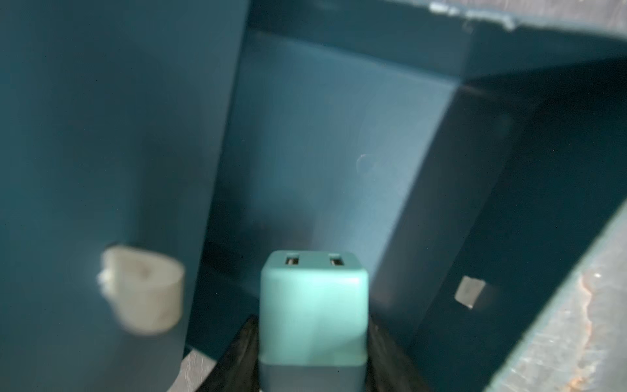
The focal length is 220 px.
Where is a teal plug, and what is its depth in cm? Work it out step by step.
Location: (314, 285)
Edge pixels: (259, 321), (367, 322)
Size in pixels = √((367 - 259)² + (322 - 321)²) = 108 px
True size ≈ 3.9 cm
Depth = focal length · true size / size in pixels = 220 · 3.9 / 108 = 7.9 cm
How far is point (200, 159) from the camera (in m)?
0.075
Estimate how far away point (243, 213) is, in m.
0.172
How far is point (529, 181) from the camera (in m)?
0.100
